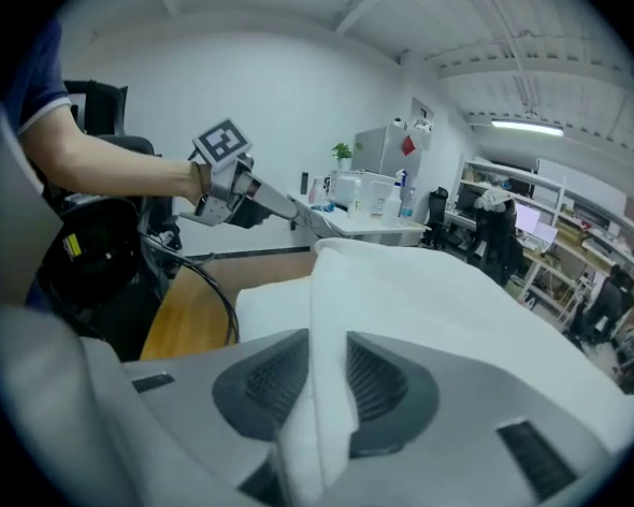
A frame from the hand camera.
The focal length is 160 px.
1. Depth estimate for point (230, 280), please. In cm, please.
Roughly 38 cm.
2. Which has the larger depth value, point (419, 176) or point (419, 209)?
It would be point (419, 209).
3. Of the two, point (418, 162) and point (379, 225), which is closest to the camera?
Point (379, 225) is closer to the camera.
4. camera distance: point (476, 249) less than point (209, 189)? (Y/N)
N
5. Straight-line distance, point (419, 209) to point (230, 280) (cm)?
Around 259 cm, point to point.
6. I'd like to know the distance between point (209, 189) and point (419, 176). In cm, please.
The distance is about 247 cm.
